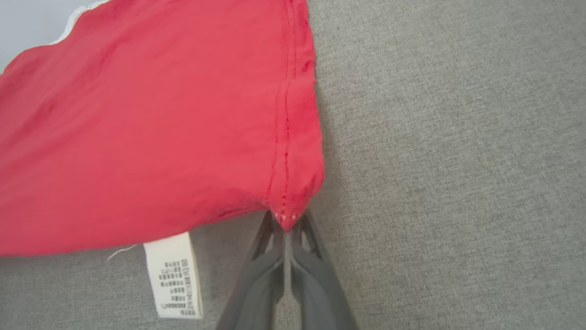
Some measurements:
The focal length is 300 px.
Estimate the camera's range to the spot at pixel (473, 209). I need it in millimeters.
127 millimeters.
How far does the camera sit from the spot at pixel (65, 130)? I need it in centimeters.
23.7 centimeters.
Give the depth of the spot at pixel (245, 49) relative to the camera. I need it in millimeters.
232 millimeters.
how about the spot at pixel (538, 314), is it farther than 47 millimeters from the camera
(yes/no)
Yes.
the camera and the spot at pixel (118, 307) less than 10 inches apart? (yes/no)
Yes.
